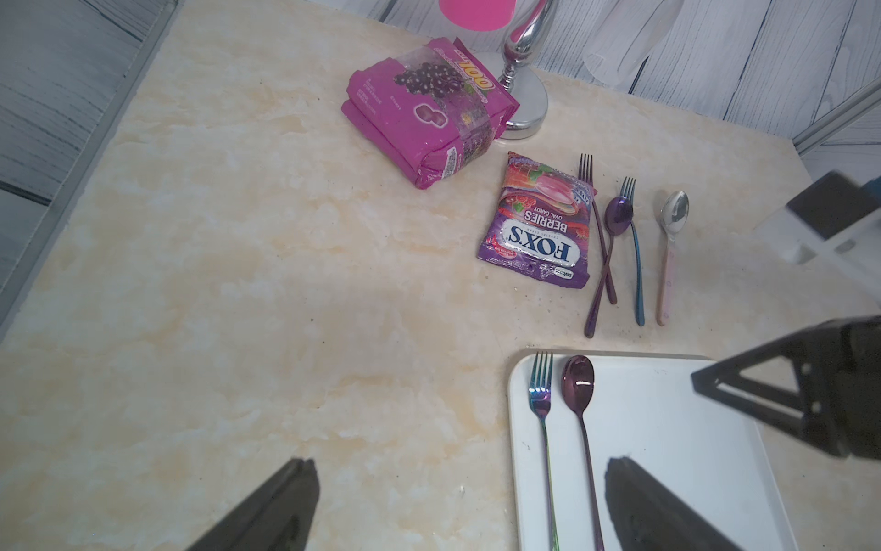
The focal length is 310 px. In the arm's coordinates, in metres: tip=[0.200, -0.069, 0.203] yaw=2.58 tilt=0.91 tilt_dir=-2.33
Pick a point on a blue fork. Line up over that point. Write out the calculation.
Blue fork: at (543, 366)
Going straight down, the gripper lands at: (390, 442)
Gap right in the image ≈ 0.143 m
Gap up in the image ≈ 0.063 m
Image right, in the arm's axes = (cos(yaw), sin(yaw)) = (cos(2.58), sin(2.58)) = (-0.846, 0.533)
Image up, in the arm's axes = (-sin(yaw), cos(yaw)) = (-0.533, -0.846)
Move = gap right * image right + gap up * image up = 0.143 * (-0.846, 0.533) + 0.063 * (-0.533, -0.846) = (-0.155, 0.023) m
New position = tip + move = (0.200, -0.069) + (-0.155, 0.023) = (0.045, -0.046) m
Distance to move = sqrt((-0.155)^2 + 0.023^2) = 0.157 m
Lined up before the move (within 0.02 m)? 0.157 >= 0.02, so no
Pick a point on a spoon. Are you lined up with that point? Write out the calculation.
Spoon: at (579, 368)
Going straight down, the gripper lands at: (390, 442)
Gap right in the image ≈ 0.179 m
Gap up in the image ≈ 0.062 m
Image right, in the arm's axes = (cos(yaw), sin(yaw)) = (cos(2.58), sin(2.58)) = (-0.846, 0.533)
Image up, in the arm's axes = (-sin(yaw), cos(yaw)) = (-0.533, -0.846)
Move = gap right * image right + gap up * image up = 0.179 * (-0.846, 0.533) + 0.062 * (-0.533, -0.846) = (-0.184, 0.043) m
New position = tip + move = (0.200, -0.069) + (-0.184, 0.043) = (0.016, -0.026) m
Distance to move = sqrt((-0.184)^2 + 0.043^2) = 0.189 m
Lined up (within 0.02 m)? 0.189 >= 0.02, so no
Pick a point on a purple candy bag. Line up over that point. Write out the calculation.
Purple candy bag: at (429, 106)
Going straight down, the gripper lands at: (390, 442)
Gap right in the image ≈ 0.012 m
Gap up in the image ≈ 0.304 m
Image right, in the arm's axes = (cos(yaw), sin(yaw)) = (cos(2.58), sin(2.58)) = (-0.846, 0.533)
Image up, in the arm's axes = (-sin(yaw), cos(yaw)) = (-0.533, -0.846)
Move = gap right * image right + gap up * image up = 0.012 * (-0.846, 0.533) + 0.304 * (-0.533, -0.846) = (-0.172, -0.251) m
New position = tip + move = (0.200, -0.069) + (-0.172, -0.251) = (0.028, -0.320) m
Distance to move = sqrt((-0.172)^2 + (-0.251)^2) = 0.304 m
Lined up before the move (within 0.02 m)? 0.304 >= 0.02, so no
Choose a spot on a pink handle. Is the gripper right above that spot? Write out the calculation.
Pink handle: at (665, 299)
Going straight down, the gripper lands at: (390, 442)
Gap right in the image ≈ 0.337 m
Gap up in the image ≈ 0.153 m
Image right, in the arm's axes = (cos(yaw), sin(yaw)) = (cos(2.58), sin(2.58)) = (-0.846, 0.533)
Image up, in the arm's axes = (-sin(yaw), cos(yaw)) = (-0.533, -0.846)
Move = gap right * image right + gap up * image up = 0.337 * (-0.846, 0.533) + 0.153 * (-0.533, -0.846) = (-0.367, 0.050) m
New position = tip + move = (0.200, -0.069) + (-0.367, 0.050) = (-0.167, -0.019) m
Distance to move = sqrt((-0.367)^2 + 0.050^2) = 0.370 m
Lined up (within 0.02 m)? 0.370 >= 0.02, so no
